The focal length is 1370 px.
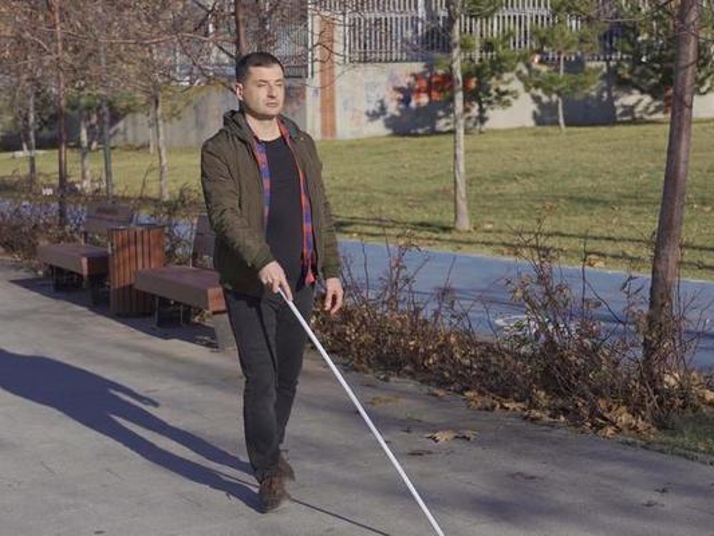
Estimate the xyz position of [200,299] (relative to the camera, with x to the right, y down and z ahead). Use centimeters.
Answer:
(-109, 22, 956)

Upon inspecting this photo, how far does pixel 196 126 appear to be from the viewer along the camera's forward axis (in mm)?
47238

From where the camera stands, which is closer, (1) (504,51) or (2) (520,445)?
(2) (520,445)

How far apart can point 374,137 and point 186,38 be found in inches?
1325

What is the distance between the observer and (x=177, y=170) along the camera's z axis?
34479 mm

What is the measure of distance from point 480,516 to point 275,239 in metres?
1.43

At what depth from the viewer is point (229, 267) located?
571cm

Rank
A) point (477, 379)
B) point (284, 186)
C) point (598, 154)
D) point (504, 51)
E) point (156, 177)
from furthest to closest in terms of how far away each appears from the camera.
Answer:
1. point (504, 51)
2. point (156, 177)
3. point (598, 154)
4. point (477, 379)
5. point (284, 186)

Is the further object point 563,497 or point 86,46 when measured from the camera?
point 86,46

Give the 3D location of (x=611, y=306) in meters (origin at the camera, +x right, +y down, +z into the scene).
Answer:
(2.11, 0.32, 11.31)

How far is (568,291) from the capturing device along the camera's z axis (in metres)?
7.60

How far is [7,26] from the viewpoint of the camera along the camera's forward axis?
16882 mm

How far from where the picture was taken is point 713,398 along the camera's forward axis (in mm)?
7257

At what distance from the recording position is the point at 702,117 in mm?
41035

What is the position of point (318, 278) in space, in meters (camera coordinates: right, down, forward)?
(-0.17, 0.04, 6.04)

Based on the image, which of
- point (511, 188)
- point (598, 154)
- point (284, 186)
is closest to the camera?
point (284, 186)

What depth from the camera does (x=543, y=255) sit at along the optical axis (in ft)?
25.4

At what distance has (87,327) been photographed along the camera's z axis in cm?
1107

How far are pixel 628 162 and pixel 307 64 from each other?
14405mm

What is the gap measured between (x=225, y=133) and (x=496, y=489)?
6.40ft

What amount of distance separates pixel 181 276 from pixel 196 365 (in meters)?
1.17

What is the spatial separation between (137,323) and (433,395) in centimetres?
390

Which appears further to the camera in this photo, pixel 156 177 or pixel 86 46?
pixel 156 177
